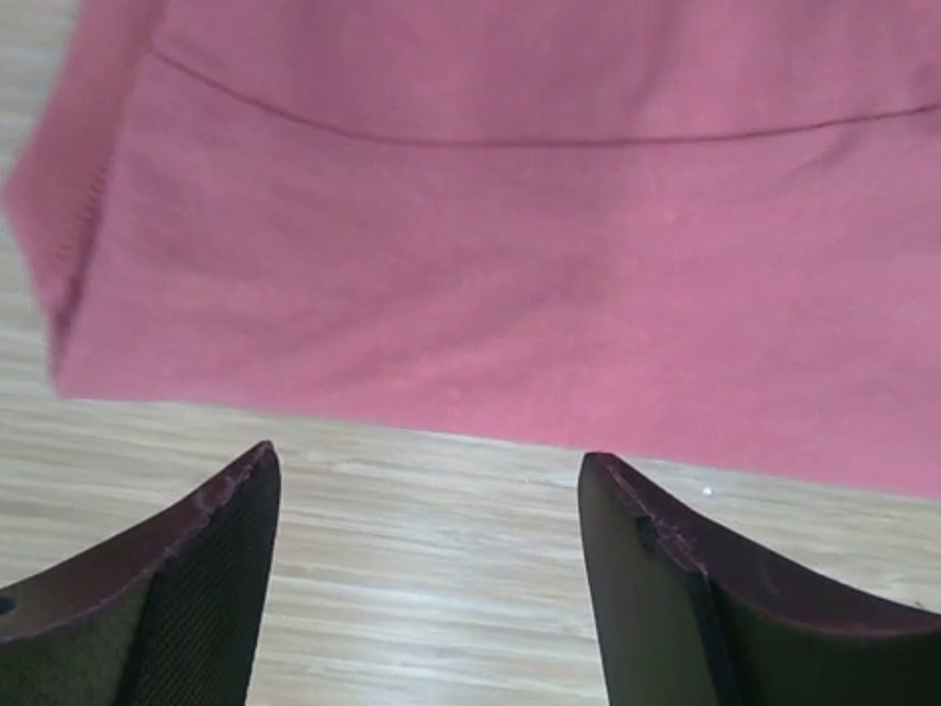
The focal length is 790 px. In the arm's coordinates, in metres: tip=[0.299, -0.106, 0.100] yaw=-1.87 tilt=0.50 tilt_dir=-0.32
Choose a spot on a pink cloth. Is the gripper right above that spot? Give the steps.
Pink cloth: pixel (700, 176)
Where the gripper would land: (433, 322)
Error right in the image ≈ 0.072 m
Error up in the image ≈ 0.043 m
Image right, in the arm's axes = (cos(yaw), sin(yaw)) = (cos(-1.87), sin(-1.87)) = (-0.295, -0.956)
Image up, in the arm's axes = (-sin(yaw), cos(yaw)) = (0.956, -0.295)
Move = error right * image right + error up * image up = 0.072 * (-0.295, -0.956) + 0.043 * (0.956, -0.295) = (0.020, -0.082) m
Goal = tip + move = (0.299, -0.106) + (0.020, -0.082) = (0.319, -0.188) m
Distance to move = sqrt(0.020^2 + (-0.082)^2) = 0.084 m
Lined up (within 0.02 m)? 0.084 >= 0.02, so no
